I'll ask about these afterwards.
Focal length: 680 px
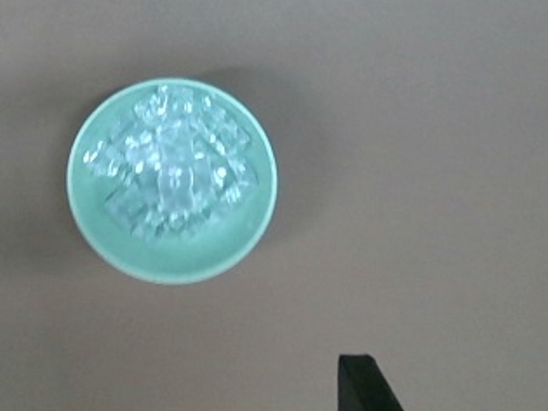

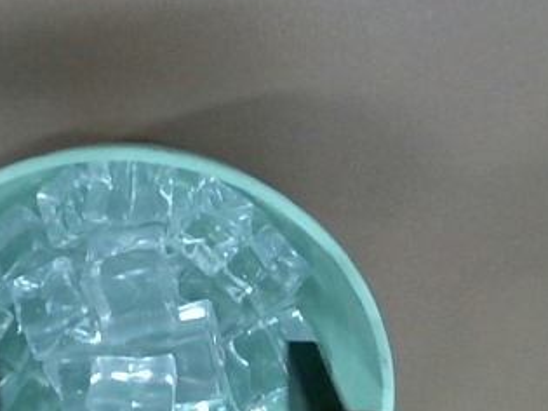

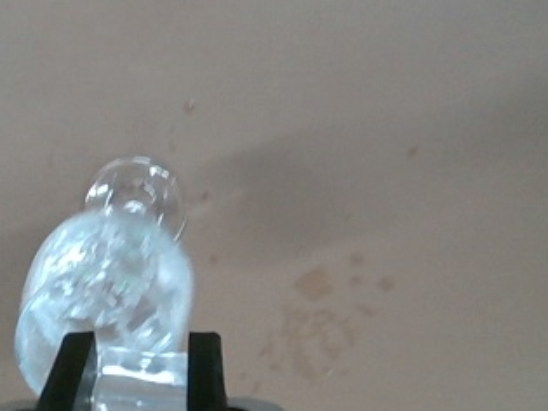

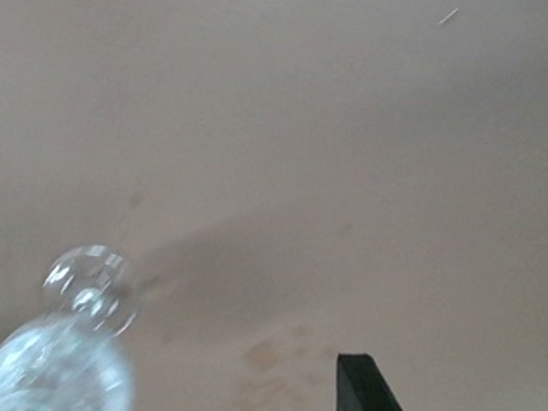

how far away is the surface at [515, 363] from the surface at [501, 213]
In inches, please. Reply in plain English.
The surface at [501, 213] and the surface at [515, 363] sit about 4.6 inches from each other.
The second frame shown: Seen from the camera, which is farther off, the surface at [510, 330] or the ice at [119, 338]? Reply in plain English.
Between the surface at [510, 330] and the ice at [119, 338], the one lying at greater depth is the surface at [510, 330].
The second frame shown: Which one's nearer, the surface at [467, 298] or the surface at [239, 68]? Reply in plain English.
Between the surface at [467, 298] and the surface at [239, 68], the one that comes first in depth is the surface at [239, 68].
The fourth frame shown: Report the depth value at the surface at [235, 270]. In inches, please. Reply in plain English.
The distance between the camera and the surface at [235, 270] comes out to 19.6 inches.
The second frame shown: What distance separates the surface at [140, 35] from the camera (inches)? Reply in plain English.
From where the picture was taken, the surface at [140, 35] is about 7.5 inches away.
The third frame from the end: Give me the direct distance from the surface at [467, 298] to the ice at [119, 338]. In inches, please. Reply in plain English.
The surface at [467, 298] and the ice at [119, 338] sit about 4.4 inches from each other.
